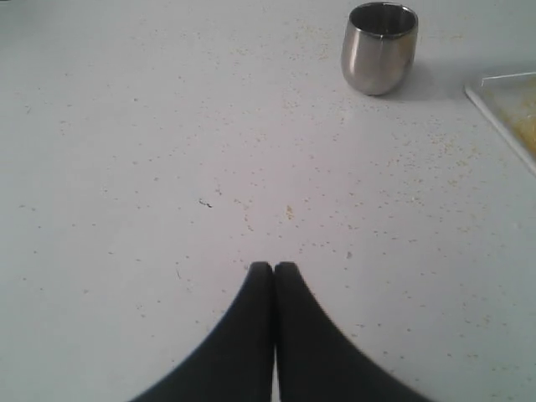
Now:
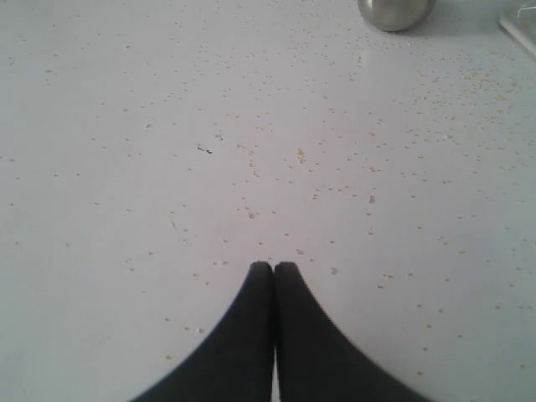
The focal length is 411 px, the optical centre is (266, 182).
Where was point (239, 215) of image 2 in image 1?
[235, 267]
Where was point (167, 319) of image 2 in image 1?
[173, 362]
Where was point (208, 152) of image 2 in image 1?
[209, 205]
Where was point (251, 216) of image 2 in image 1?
[246, 268]
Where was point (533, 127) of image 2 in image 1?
[489, 192]
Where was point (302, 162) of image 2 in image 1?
[291, 217]
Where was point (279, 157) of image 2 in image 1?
[270, 213]
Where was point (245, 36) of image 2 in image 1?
[242, 93]
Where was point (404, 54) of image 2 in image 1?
[382, 118]
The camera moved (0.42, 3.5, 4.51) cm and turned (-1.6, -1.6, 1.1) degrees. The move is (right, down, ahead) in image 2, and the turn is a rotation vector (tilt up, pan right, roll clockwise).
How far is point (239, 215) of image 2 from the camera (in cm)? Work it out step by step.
Same point in image 1: (235, 267)
Lens distortion: small
Without the rotation = (235, 267) rotated by (1.6, 1.6, -1.1) degrees = (248, 255)
Disparity in y = 255 − 215 = 40 px
Pixels from centre = 255 − 182 = 73 px
Depth = (focal length × move down − pixels from centre × move ahead) ÷ disparity = (411 × 3.5 − 73 × 4.51) ÷ 40 = (1438.5 − 329.23) ÷ 40 = 1109.27 ÷ 40 = 27.7 cm
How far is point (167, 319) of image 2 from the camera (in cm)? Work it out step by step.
Same point in image 1: (173, 362)
Lens distortion: small
Without the rotation = (173, 362) rotated by (1.6, 1.6, -1.1) degrees = (189, 349)
Disparity in y = 349 − 319 = 30 px
Pixels from centre = 349 − 182 = 167 px
Depth = (focal length × move down − pixels from centre × move ahead) ÷ disparity = (411 × 3.5 − 167 × 4.51) ÷ 30 = (1438.5 − 753.17) ÷ 30 = 685.33 ÷ 30 = 22.8 cm
